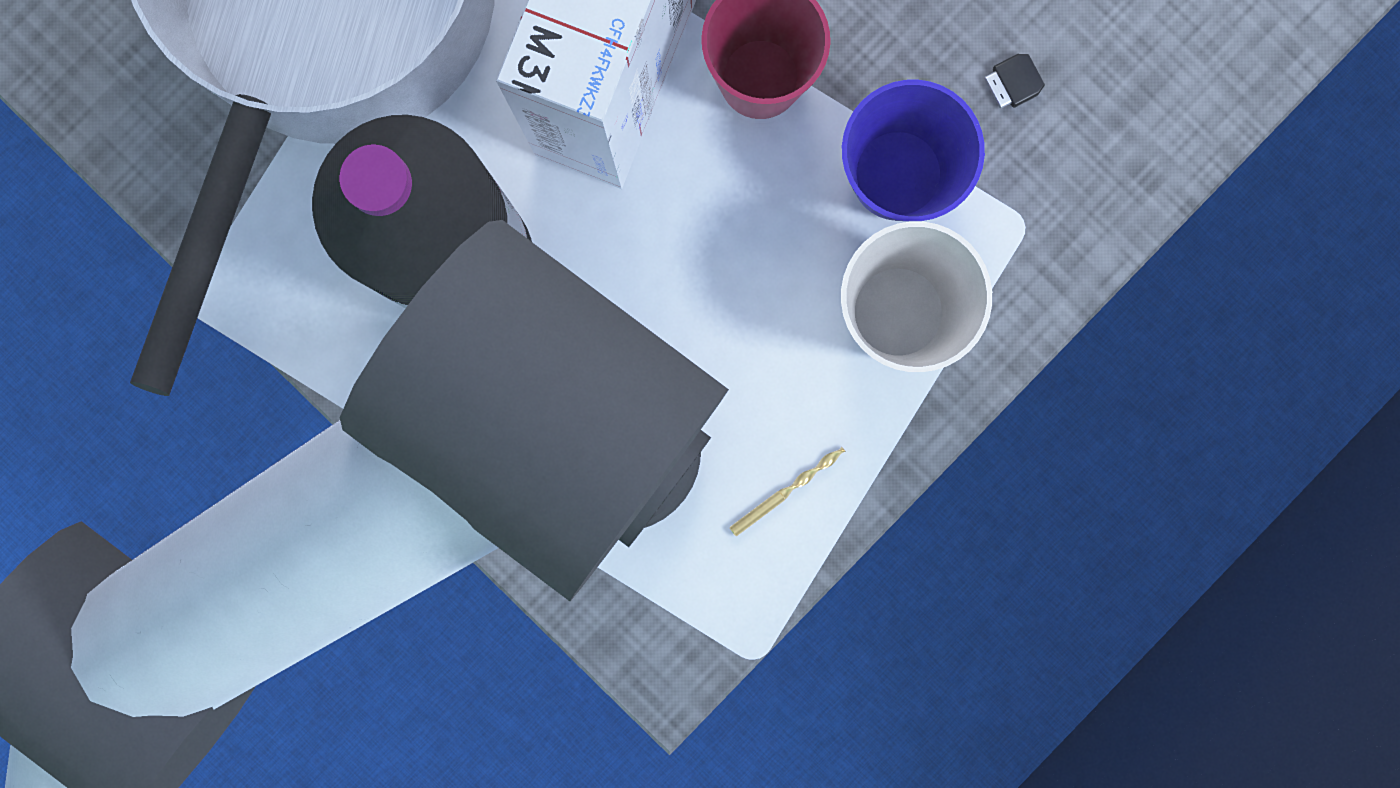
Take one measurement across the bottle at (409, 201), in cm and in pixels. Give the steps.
Real size: about 8.7 cm
Opposite edges: (323, 247), (482, 163)
Size in the image = sqrt((482 - 323)^2 + (247 - 163)^2) = 180 px
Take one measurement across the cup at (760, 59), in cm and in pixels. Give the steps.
Real size: about 7.1 cm
Opposite edges: (704, 59), (826, 59)
Size in the image = 826 - 704 = 122 px
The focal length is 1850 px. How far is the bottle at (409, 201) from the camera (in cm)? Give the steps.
Distance = focal length * real size / size in the image = 1850 * 8.7 / 180 = 89.4 cm
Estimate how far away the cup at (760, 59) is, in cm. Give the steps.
Distance = focal length * real size / size in the image = 1850 * 7.1 / 122 = 107.7 cm
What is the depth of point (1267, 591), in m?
1.65
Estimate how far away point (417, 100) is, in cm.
109.6
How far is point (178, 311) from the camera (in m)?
1.00
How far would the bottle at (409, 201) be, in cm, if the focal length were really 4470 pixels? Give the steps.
Distance = focal length * real size / size in the image = 4470 * 8.7 / 180 = 216.1 cm
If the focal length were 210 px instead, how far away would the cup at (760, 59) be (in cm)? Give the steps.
Distance = focal length * real size / size in the image = 210 * 7.1 / 122 = 12.2 cm
